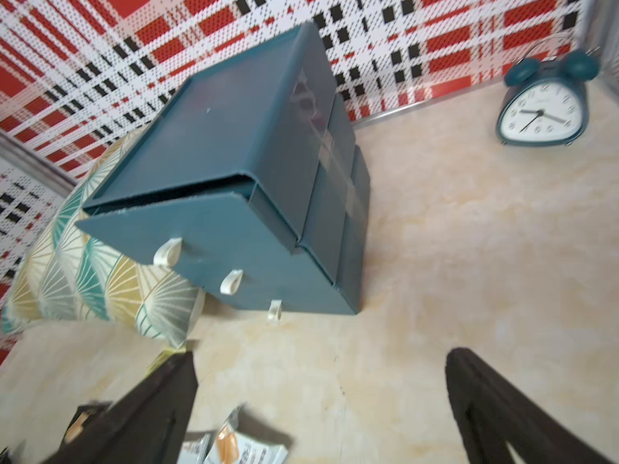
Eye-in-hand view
end effector to the teal alarm clock located at (545, 112) axial - 275 mm.
end effector lateral offset to the teal alarm clock located at (545, 112) - Right 264 mm.
